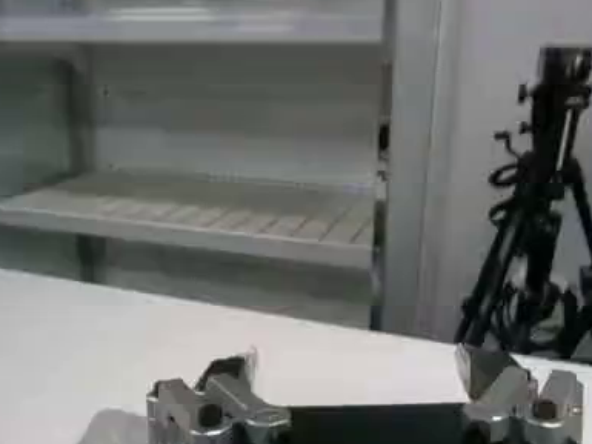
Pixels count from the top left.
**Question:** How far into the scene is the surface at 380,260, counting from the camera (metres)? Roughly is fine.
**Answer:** The depth of the surface at 380,260 is 0.74 metres.

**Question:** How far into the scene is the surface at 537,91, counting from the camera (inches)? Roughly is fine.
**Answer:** The depth of the surface at 537,91 is 32 inches.

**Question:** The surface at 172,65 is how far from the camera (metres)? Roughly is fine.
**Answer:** The distance between the lens and the surface at 172,65 is 1.32 metres.

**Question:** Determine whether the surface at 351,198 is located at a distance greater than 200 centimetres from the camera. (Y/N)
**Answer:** N

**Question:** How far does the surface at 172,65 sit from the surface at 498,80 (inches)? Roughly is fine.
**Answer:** The actual distance between the surface at 498,80 and the surface at 172,65 is close to 31 inches.

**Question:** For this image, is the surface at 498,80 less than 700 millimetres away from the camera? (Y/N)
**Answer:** N

